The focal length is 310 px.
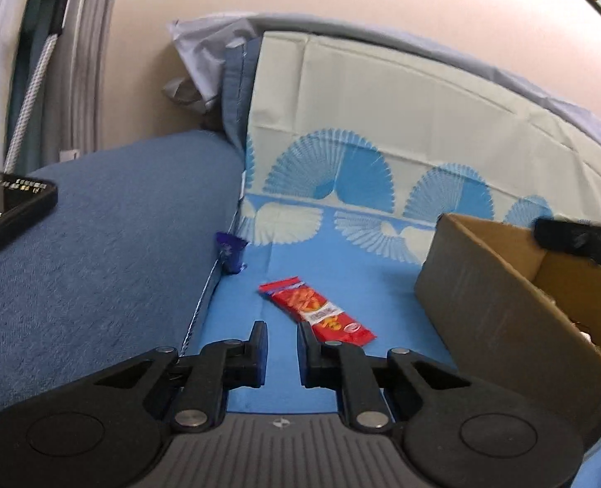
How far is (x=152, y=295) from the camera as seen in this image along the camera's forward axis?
0.556ft

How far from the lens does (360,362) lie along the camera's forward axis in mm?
88

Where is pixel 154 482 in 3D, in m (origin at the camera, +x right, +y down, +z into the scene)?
(-0.024, 0.041, 0.036)

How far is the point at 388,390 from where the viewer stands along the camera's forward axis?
8.8 centimetres

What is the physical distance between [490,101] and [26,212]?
0.878m

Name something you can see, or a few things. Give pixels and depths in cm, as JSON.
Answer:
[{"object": "blanket", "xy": [105, 247], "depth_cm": 14.6}, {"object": "cloth", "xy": [334, 263], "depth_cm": 49.6}]

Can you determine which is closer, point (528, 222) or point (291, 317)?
point (291, 317)

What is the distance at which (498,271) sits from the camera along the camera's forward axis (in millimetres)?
256

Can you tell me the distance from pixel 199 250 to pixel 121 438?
24.4 centimetres

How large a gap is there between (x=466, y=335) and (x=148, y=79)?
3.032ft

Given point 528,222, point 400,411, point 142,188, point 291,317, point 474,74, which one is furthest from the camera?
point 528,222

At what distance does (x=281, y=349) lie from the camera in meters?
0.307

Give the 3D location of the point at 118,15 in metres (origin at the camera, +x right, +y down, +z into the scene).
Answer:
(-0.527, -0.695, 0.608)

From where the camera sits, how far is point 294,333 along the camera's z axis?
1.090 feet

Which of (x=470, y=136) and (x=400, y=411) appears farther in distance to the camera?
(x=470, y=136)

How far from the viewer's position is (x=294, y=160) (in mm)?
612

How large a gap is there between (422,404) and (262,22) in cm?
73.4

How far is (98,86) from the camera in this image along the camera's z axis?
668 millimetres
